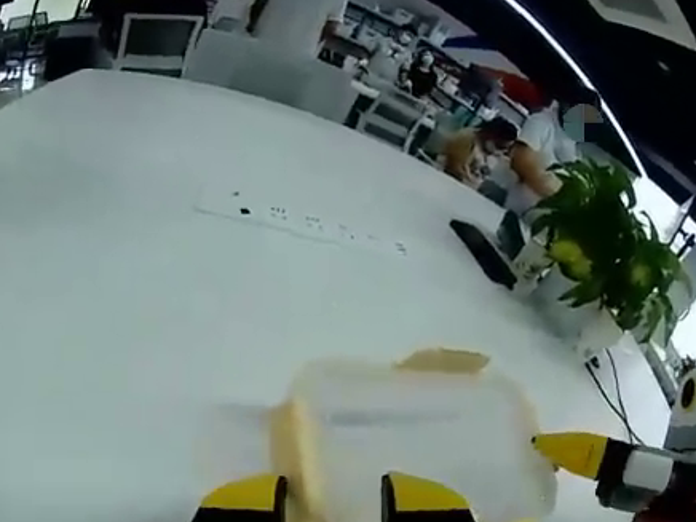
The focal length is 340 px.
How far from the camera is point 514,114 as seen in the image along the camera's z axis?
4718mm

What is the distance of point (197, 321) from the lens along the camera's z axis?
216 millimetres

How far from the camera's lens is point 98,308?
0.598 ft

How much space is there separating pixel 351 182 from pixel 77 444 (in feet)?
1.701

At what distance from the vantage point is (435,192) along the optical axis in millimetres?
794

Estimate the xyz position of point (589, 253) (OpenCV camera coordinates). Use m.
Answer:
(0.402, -0.033, 0.460)

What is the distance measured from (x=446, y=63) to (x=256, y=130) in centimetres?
516.6

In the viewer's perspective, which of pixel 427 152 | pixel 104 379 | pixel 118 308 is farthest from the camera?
pixel 427 152

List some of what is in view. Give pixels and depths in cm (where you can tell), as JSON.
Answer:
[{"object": "dark phone", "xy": [478, 251], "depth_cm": 60.0}, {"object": "clear container", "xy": [409, 450]}, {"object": "potted plant", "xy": [609, 241], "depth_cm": 44.1}, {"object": "yellow latch", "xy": [439, 359]}]

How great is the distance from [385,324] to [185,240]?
198mm

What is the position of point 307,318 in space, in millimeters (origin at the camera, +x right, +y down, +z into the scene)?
(-33, 46, 270)

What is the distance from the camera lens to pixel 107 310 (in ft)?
0.610

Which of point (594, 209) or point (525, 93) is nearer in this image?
point (594, 209)

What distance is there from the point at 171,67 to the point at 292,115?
4.806 ft

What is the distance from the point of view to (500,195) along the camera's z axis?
136.6 cm

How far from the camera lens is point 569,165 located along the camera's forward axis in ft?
1.688

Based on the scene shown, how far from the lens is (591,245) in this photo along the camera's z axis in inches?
18.15

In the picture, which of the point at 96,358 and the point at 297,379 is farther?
the point at 297,379
